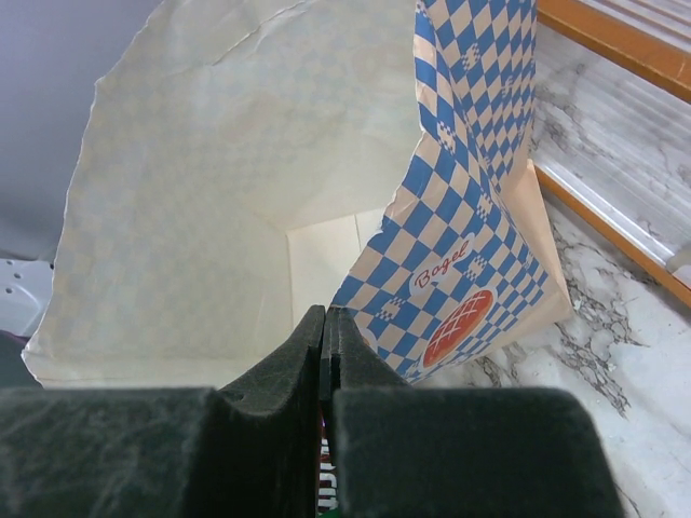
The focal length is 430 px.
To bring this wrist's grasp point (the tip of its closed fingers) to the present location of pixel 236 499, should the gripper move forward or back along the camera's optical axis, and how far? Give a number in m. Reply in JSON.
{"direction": "back", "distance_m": 0.114}

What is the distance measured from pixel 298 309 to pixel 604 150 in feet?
1.108

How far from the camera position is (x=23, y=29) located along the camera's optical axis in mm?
483

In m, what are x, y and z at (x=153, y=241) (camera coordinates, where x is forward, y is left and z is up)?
(0.263, 0.121, 0.012)

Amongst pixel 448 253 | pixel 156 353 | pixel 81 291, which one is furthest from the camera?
pixel 156 353

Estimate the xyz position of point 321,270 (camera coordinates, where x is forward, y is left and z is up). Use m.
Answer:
(0.460, 0.028, -0.010)

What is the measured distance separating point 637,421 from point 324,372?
0.331m

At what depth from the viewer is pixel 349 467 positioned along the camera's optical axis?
0.103ft

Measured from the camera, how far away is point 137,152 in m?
0.254

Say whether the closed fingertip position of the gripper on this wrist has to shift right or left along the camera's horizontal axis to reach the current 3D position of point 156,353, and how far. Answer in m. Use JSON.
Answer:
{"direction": "left", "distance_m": 0.108}

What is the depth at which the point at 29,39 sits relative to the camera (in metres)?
0.492

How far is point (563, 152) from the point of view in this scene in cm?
41.6

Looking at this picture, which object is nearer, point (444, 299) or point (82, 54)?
point (444, 299)

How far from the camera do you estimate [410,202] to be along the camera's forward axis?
0.138 m

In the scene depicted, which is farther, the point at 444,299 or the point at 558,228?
the point at 558,228

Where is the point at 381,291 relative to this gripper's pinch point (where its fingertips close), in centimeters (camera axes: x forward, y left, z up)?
(0.5, -1.9, 0.7)

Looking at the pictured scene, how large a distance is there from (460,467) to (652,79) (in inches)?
11.88

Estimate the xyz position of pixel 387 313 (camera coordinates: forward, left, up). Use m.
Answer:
(0.164, -0.015, -0.020)

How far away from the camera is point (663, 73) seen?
241mm

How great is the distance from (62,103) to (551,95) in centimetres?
60.8

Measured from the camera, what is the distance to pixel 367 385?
0.259 feet

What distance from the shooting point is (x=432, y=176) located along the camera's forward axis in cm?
13.6

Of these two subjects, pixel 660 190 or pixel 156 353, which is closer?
pixel 156 353

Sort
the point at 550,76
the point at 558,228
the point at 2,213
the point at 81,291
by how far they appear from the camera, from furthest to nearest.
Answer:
1. the point at 2,213
2. the point at 550,76
3. the point at 558,228
4. the point at 81,291

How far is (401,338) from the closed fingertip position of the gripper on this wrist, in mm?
45

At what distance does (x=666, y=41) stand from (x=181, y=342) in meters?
0.348

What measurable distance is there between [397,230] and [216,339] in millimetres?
207
